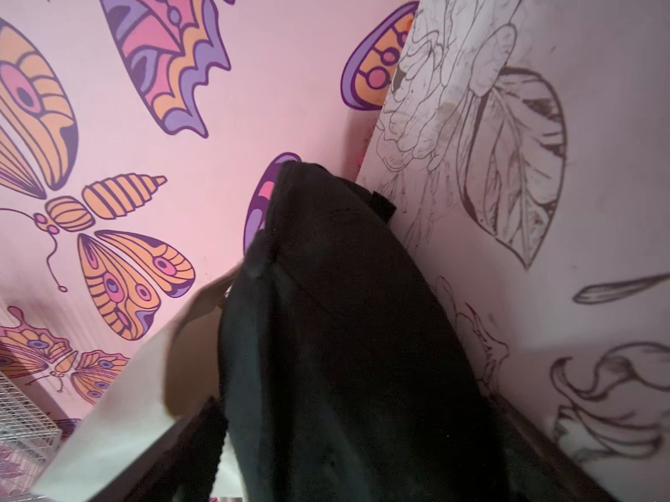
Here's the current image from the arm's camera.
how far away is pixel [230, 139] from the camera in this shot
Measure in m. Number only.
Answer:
0.243
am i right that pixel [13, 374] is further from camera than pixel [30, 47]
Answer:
Yes
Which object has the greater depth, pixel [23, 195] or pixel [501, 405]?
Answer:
pixel [23, 195]
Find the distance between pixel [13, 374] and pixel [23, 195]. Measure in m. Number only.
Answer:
0.335
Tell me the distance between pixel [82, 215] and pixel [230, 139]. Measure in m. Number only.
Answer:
0.158
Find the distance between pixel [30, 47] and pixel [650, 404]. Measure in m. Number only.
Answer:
0.326
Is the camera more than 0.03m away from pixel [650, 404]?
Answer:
Yes
